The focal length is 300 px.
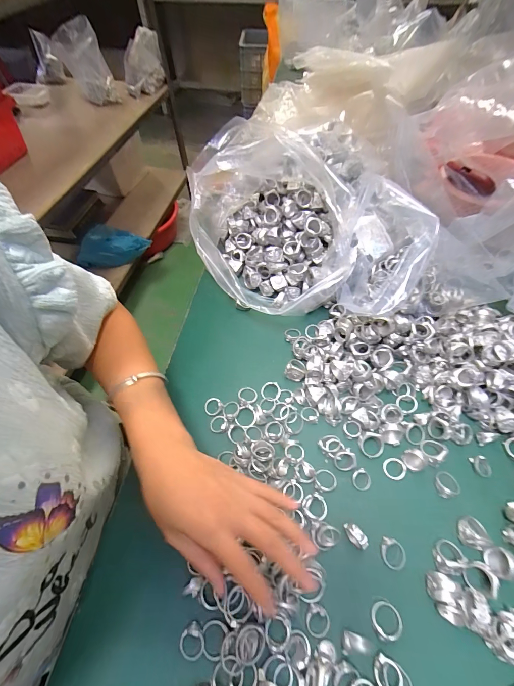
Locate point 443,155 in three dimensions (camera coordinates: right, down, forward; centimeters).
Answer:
(33.6, -33.8, 53.9)

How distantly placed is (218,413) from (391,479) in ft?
0.677

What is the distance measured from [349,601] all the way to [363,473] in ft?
0.370

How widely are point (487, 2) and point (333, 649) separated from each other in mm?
1203

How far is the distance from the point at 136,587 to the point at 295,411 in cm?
22.9

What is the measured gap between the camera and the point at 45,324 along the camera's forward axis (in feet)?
0.745

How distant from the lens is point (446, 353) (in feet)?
1.253

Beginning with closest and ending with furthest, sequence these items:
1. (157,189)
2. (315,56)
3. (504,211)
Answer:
(504,211) → (315,56) → (157,189)

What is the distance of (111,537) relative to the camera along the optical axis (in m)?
0.295

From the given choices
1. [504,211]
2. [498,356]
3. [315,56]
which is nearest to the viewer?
[498,356]

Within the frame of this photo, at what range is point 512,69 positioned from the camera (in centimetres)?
45.5

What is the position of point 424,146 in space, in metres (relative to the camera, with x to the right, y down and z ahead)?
(0.299, -0.350, 0.534)

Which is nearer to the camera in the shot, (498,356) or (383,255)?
(498,356)

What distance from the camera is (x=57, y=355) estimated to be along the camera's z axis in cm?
27.6

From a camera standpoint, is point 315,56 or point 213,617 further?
point 315,56

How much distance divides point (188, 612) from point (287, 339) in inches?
12.16

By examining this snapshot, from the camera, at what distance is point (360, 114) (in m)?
0.608

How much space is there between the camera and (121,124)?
1151 millimetres

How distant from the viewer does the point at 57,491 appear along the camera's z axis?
0.621 feet

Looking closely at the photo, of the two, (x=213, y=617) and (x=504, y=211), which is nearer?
(x=213, y=617)

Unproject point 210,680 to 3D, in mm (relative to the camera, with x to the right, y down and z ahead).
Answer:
(-37, 270, 239)

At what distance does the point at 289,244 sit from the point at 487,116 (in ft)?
1.046

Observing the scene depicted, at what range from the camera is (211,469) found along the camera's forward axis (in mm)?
257
